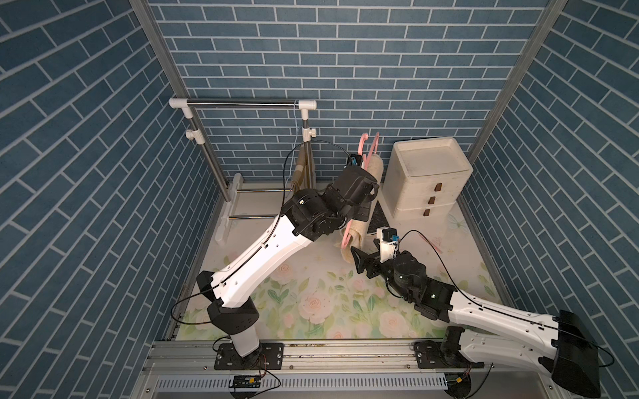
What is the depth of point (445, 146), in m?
1.04
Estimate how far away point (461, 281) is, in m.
0.92
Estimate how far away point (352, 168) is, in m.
0.44
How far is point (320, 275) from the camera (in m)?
0.92
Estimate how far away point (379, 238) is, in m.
0.65
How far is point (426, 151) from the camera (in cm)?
102.3
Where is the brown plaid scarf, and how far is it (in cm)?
(306, 168), 93.9 cm
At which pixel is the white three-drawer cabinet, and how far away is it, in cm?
(424, 178), 90.9 cm
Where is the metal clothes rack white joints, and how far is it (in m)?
(231, 194), 1.129 m
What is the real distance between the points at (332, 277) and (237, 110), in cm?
75.2
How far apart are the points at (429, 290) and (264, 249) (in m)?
0.41
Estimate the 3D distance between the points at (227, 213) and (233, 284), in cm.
71.5
